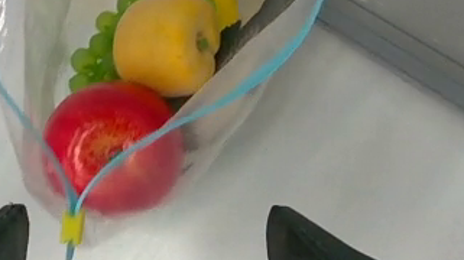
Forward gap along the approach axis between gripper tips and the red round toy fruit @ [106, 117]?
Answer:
~11.3 cm.
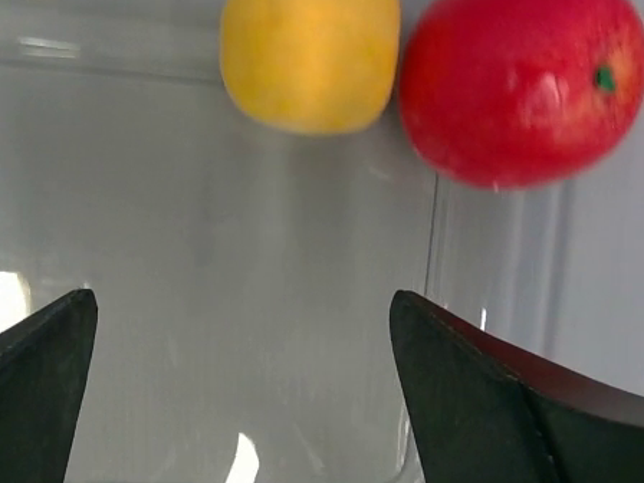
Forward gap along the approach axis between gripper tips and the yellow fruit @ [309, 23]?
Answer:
~8.5 cm.
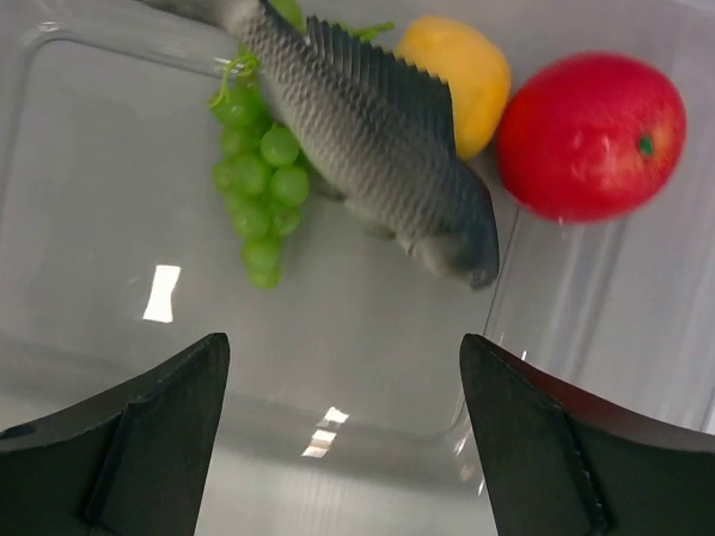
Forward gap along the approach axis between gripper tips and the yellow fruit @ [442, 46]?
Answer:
~12.9 cm.
